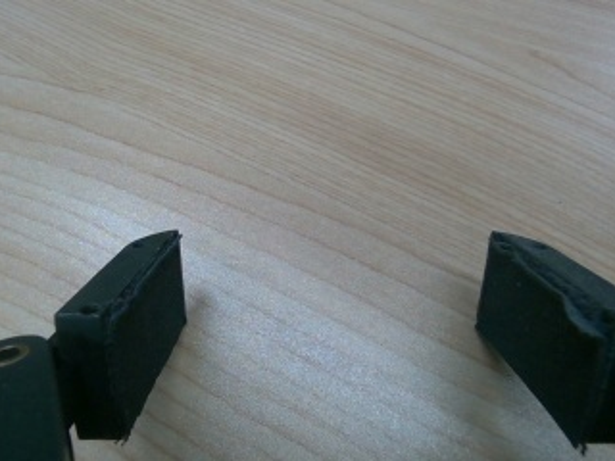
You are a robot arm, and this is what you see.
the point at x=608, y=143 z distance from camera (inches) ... 5.2
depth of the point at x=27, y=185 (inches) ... 4.8
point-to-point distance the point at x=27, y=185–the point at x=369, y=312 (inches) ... 4.1
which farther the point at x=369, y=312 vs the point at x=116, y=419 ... point at x=369, y=312
